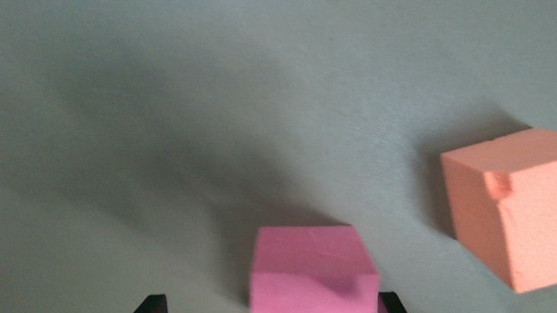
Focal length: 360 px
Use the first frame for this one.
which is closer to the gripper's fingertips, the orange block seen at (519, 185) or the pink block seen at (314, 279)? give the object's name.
the pink block

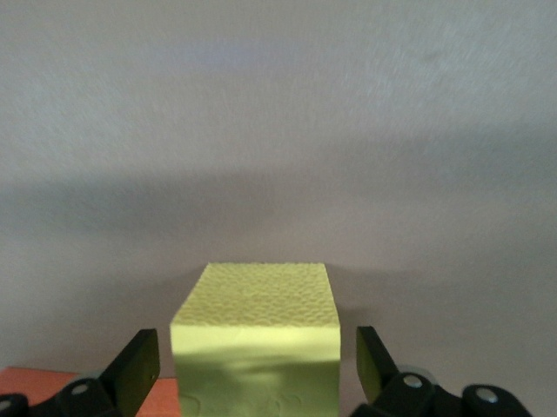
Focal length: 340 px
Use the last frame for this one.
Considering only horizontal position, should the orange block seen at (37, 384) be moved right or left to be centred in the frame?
right

